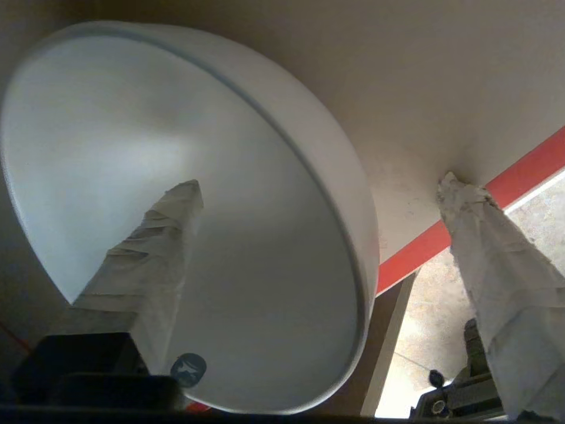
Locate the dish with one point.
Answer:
(268, 267)

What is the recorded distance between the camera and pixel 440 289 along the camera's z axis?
717 millimetres

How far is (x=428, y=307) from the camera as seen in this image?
2.447 ft

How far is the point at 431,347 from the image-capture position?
2.573 feet

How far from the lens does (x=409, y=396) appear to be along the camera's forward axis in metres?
0.877

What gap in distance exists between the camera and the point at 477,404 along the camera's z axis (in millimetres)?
511
